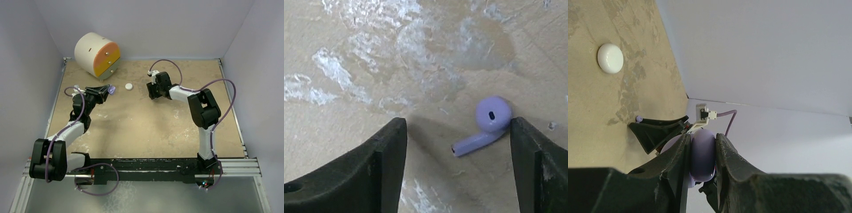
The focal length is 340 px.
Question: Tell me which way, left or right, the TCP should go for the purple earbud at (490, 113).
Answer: Right.

